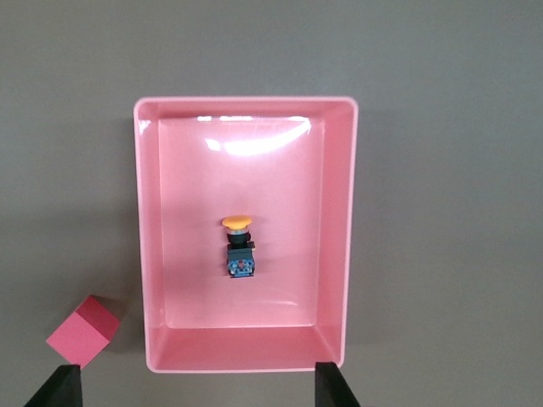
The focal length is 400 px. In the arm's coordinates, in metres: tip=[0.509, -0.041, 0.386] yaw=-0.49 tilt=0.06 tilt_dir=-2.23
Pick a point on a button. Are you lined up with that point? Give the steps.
Button: pixel (241, 248)
Spot straight below the gripper: (216, 220)
Offset right in the picture: about 0.032 m
Offset up in the picture: about -0.033 m
Picture right, in the arm's axes = (cos(yaw), sin(yaw)) = (cos(-0.49), sin(-0.49)) = (0.882, -0.471)
Picture up, in the arm's axes = (-sin(yaw), cos(yaw)) = (0.471, 0.882)
Move = offset right * picture right + offset up * picture up = 0.032 * (0.882, -0.471) + (-0.033) * (0.471, 0.882) = (0.013, -0.044) m
New position = tip + move = (0.509, -0.041) + (0.013, -0.044) = (0.522, -0.085) m
Length of the move = sqrt(0.013^2 + (-0.044)^2) = 0.046 m
Lined up (within 0.02 m)? 0.046 >= 0.02, so no
